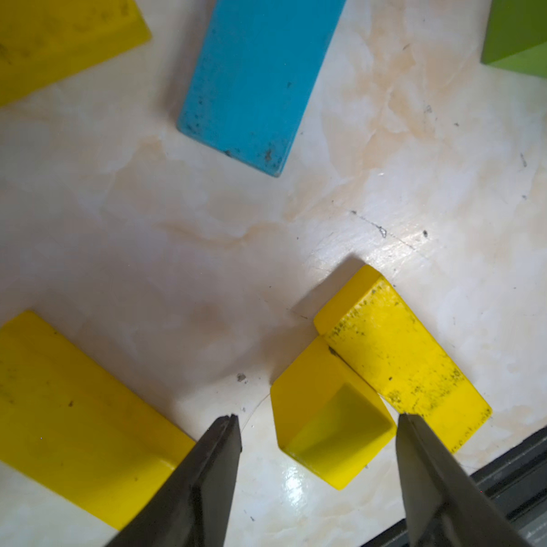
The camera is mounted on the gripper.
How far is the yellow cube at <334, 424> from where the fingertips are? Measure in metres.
0.007 m

